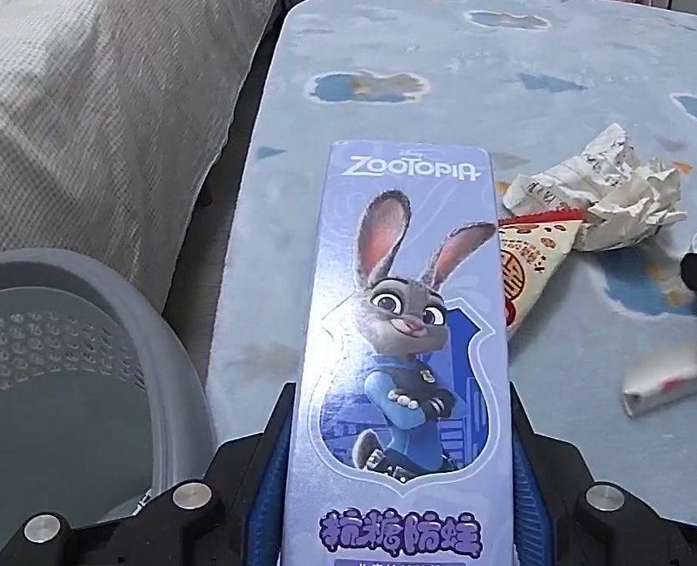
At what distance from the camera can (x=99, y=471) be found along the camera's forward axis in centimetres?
35.2

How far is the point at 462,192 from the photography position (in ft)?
0.401

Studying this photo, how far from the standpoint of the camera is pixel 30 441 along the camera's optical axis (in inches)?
11.86

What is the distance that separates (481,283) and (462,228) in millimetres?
15

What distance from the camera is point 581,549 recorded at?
2.57 inches

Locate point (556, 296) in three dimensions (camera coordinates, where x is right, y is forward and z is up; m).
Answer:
(0.092, 0.216, -0.006)

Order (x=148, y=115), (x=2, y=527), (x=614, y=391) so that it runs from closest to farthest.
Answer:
(x=614, y=391), (x=2, y=527), (x=148, y=115)

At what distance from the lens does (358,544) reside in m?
0.084

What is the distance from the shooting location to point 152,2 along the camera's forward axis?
1.900ft

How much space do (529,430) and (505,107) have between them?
28.6cm

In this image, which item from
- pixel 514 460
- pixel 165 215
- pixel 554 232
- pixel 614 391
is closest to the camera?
pixel 514 460

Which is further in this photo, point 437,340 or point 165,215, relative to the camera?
point 165,215

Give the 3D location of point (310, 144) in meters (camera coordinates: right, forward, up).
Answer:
(-0.024, 0.304, 0.084)

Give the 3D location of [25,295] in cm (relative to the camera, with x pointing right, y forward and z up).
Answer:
(-17.7, 23.9, -0.7)

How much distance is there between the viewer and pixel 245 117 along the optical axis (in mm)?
1143

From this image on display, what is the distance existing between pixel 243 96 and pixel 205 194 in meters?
0.407

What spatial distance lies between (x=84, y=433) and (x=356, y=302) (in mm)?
303

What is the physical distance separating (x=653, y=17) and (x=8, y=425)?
771 mm

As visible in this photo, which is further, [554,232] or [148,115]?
[148,115]

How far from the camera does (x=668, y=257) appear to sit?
227 millimetres

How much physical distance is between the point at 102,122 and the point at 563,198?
476 millimetres

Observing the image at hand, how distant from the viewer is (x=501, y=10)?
0.470 m

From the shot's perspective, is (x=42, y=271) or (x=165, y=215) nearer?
(x=42, y=271)
